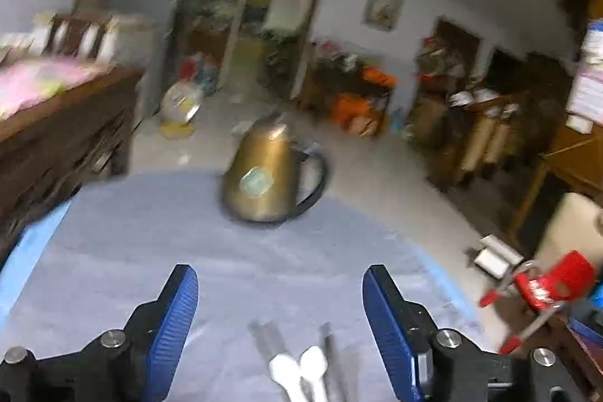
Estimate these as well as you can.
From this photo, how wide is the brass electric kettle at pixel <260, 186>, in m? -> roughly 0.207 m
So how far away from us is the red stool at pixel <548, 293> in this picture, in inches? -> I'd say 50.9 in.
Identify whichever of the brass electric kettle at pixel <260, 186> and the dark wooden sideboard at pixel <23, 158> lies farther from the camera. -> My answer is the brass electric kettle.
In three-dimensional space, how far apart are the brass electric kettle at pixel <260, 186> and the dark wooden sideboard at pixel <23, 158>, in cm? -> 45.5 cm or so.
